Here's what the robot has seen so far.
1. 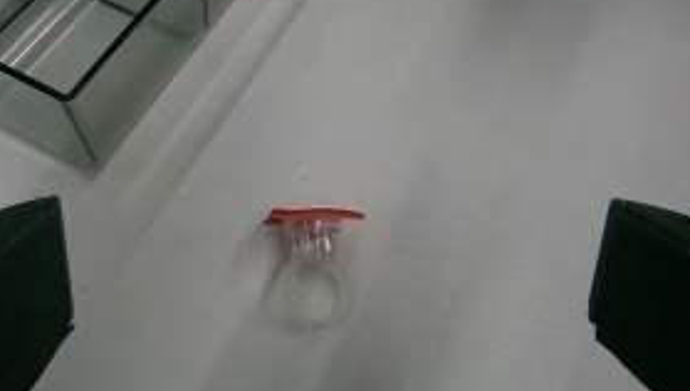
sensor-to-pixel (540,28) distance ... 0.218 meters.
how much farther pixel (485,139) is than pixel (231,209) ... 0.025 meters.
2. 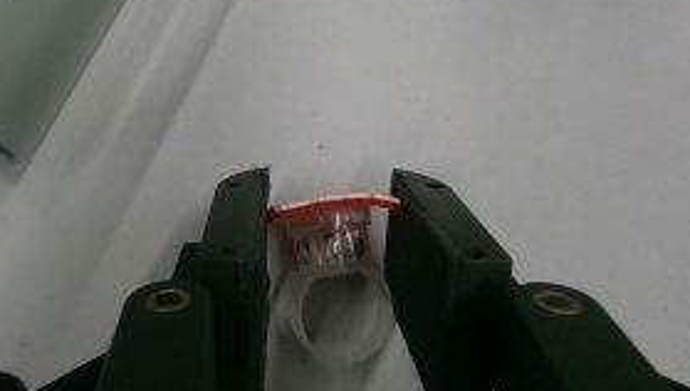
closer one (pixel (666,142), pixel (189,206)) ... Pixel (189,206).
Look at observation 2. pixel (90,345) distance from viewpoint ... 0.103 meters.
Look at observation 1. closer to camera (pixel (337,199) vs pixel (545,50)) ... Pixel (337,199).
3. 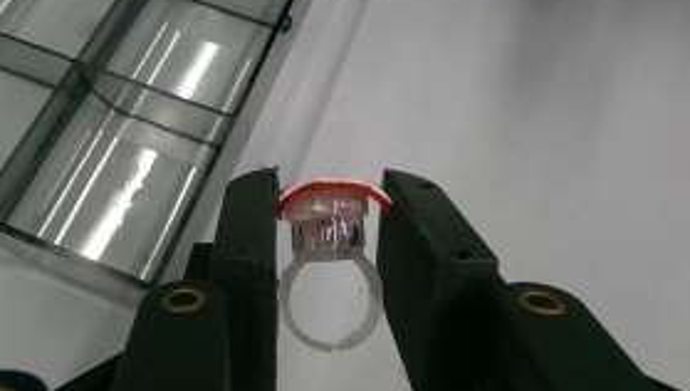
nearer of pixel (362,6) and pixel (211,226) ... Pixel (211,226).
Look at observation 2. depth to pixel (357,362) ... 0.110 meters.
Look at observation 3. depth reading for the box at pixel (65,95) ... 0.183 meters.
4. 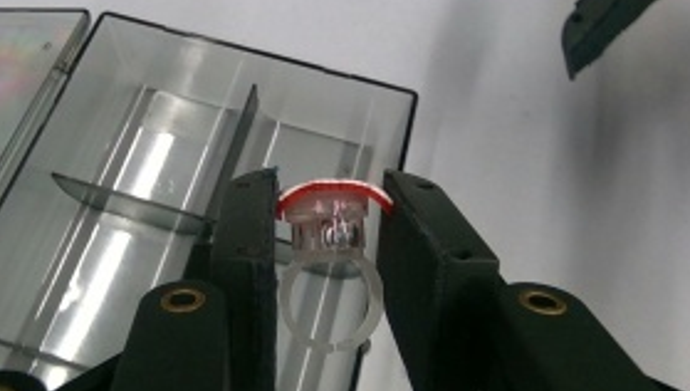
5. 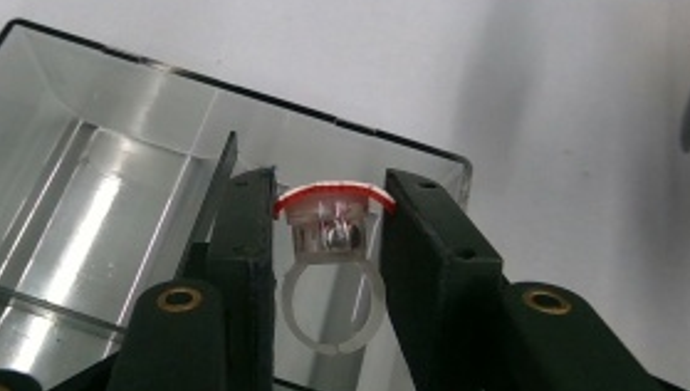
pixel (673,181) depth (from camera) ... 0.206 meters.
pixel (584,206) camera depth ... 0.194 meters.
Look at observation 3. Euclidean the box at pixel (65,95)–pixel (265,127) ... 0.074 meters.
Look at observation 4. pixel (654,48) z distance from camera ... 0.281 meters.
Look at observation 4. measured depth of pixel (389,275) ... 0.097 meters.
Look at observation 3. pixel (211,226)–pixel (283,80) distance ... 0.066 meters.
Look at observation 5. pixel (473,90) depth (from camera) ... 0.204 meters.
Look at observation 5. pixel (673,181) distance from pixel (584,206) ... 0.038 meters.
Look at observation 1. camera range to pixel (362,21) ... 0.206 meters.
